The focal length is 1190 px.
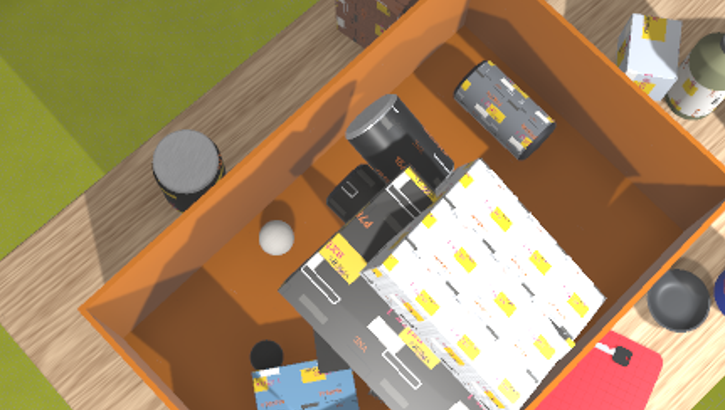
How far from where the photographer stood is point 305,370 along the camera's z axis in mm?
1362

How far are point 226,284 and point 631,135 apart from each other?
0.52 m

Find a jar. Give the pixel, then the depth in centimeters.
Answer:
[187,167], 138.2 centimeters

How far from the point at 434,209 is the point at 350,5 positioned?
1.167ft

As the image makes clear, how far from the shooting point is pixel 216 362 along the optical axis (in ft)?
4.71

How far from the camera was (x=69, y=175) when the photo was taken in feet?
7.91

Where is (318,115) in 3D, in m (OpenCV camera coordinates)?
(-0.049, -0.102, 1.344)

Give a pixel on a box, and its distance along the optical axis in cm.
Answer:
(650, 52), 146.0 cm

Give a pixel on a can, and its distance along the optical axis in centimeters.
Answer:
(503, 110), 145.4 centimeters

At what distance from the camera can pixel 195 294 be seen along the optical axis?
4.779 feet

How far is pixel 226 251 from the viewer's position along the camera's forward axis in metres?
1.47

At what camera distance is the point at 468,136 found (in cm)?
151.2

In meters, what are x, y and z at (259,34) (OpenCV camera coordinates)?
(-0.215, -0.358, 2.491)

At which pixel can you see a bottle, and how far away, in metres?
(709, 74), 1.394 metres

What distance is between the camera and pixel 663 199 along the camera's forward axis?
1461 millimetres

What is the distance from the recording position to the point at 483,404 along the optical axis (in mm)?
1239
